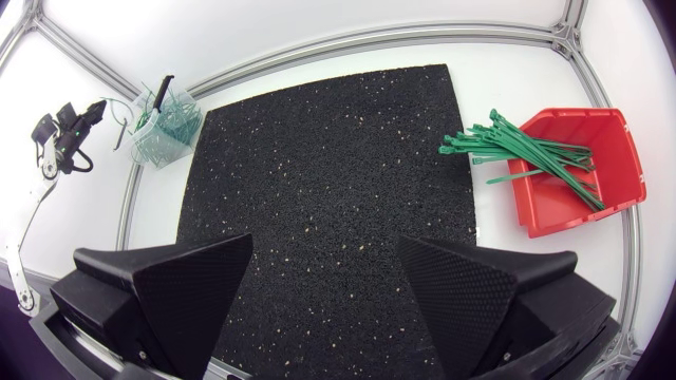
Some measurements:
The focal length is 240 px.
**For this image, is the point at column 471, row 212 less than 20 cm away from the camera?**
No

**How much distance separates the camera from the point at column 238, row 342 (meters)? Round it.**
The depth is 0.34 m.

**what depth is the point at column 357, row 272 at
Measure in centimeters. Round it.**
Depth: 32 cm.

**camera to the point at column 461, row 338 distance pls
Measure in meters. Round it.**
The camera is 0.05 m from the point at column 461, row 338.

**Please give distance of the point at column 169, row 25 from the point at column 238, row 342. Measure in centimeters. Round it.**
roughly 74 cm

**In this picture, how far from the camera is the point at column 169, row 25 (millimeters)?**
The camera is 424 mm from the point at column 169, row 25.

